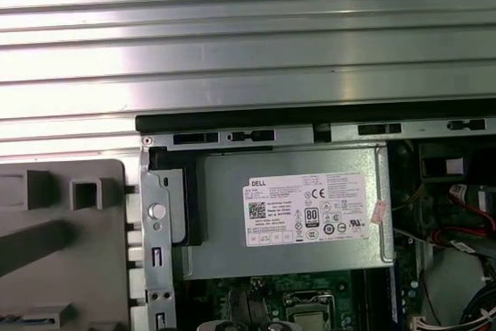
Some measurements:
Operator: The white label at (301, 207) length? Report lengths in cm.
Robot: Around 7.6 centimetres.
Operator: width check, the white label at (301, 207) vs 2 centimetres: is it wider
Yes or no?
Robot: Yes.
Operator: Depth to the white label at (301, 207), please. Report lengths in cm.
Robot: Around 22.1 centimetres.
